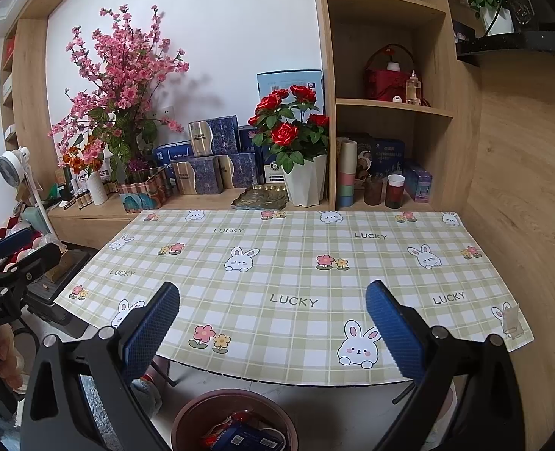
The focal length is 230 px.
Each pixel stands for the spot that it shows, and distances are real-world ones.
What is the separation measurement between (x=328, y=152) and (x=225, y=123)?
1.451 ft

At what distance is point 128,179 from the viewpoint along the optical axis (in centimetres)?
97.3

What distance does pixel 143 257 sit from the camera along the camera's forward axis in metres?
0.60

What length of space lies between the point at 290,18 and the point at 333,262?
1.03 metres

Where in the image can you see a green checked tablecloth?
(291, 280)

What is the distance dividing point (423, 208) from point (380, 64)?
62.1 centimetres

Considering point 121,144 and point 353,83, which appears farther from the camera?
point 121,144

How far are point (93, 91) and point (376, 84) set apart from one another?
4.594 ft

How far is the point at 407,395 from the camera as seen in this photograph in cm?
55.6

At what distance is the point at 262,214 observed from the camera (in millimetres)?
766

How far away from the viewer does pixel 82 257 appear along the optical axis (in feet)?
3.16

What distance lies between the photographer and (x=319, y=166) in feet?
2.50

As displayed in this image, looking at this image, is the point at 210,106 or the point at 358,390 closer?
the point at 358,390

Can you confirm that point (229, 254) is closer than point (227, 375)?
No

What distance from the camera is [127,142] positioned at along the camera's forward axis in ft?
3.26

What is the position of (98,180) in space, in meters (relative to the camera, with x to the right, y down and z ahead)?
(-1.051, -0.260, 1.059)

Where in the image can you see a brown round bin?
(235, 428)

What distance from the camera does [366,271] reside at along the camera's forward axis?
500 mm

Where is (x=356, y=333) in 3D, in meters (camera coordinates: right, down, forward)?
(0.141, 0.192, 0.368)
